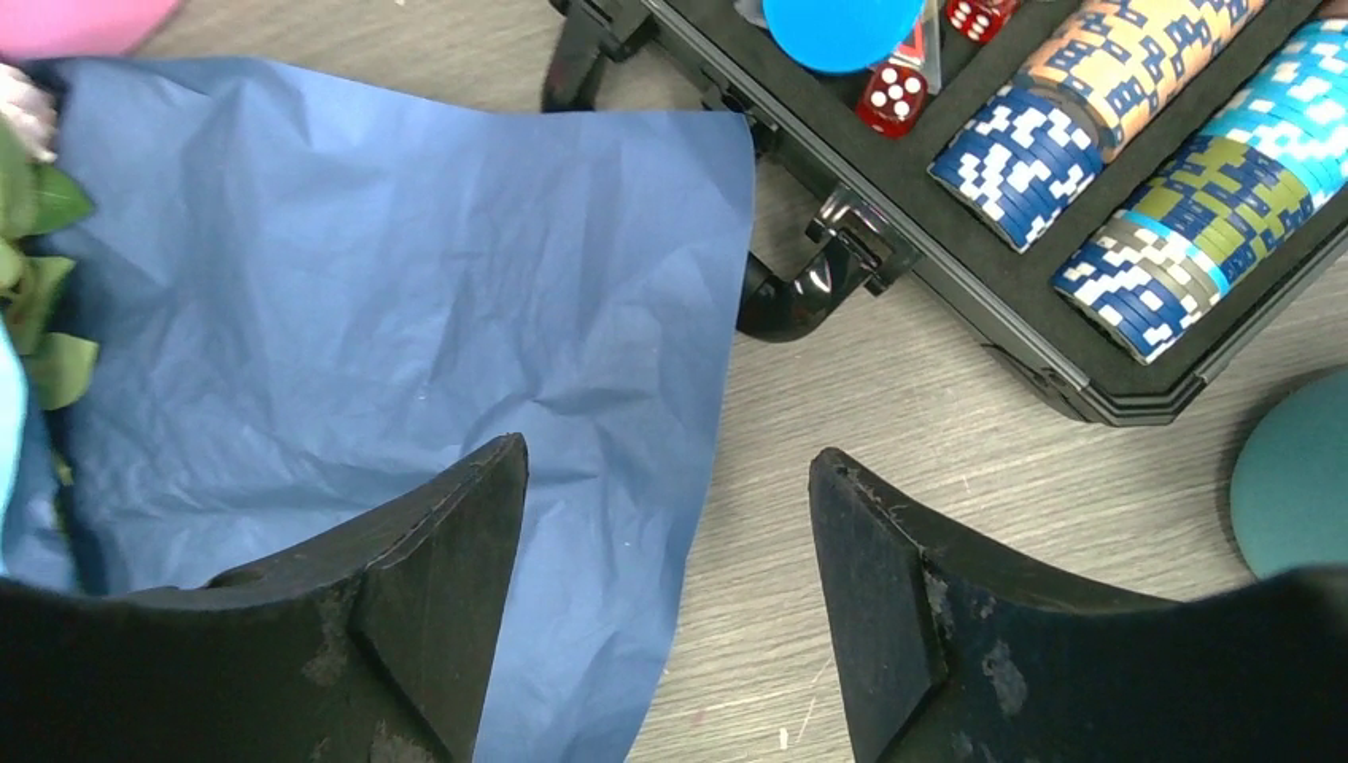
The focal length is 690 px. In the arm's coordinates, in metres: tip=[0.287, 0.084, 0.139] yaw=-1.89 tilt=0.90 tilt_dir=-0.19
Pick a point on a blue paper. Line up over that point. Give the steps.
Blue paper: pixel (395, 277)
Going straight down, the gripper lands at: (702, 438)
Gap right in the picture ≈ -0.114 m
Gap up in the picture ≈ 0.055 m
Picture right, in the arm's axes = (cos(yaw), sin(yaw)) = (cos(-1.89), sin(-1.89)) = (-0.314, -0.949)
Picture up, in the arm's axes = (-sin(yaw), cos(yaw)) = (0.949, -0.314)
Move = gap right × picture right + gap up × picture up = -0.114 × (-0.314, -0.949) + 0.055 × (0.949, -0.314) = (0.088, 0.091) m
Goal = tip + move = (0.287, 0.084) + (0.088, 0.091) = (0.375, 0.175) m
Distance to move = √(0.088² + 0.091²) = 0.127 m
Lined up before the move (within 0.02 m)? 0.127 ≥ 0.02, so no
